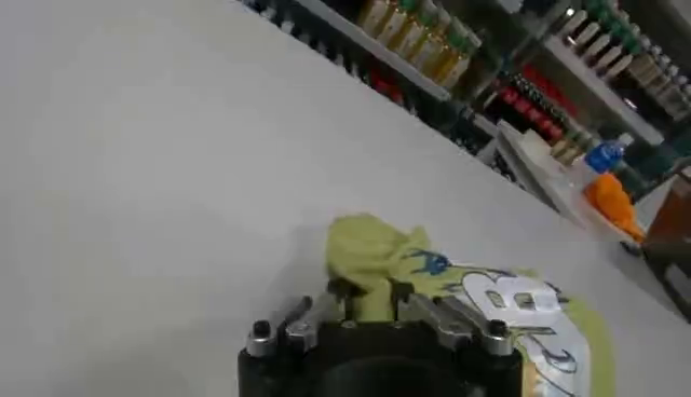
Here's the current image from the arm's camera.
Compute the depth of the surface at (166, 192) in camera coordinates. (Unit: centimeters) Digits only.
19.4

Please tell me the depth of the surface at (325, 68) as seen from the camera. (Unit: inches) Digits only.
18.3

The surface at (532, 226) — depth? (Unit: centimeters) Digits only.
59.0

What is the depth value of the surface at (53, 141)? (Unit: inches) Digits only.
6.8

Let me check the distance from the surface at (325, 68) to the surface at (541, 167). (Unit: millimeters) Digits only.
845

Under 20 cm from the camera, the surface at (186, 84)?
No.

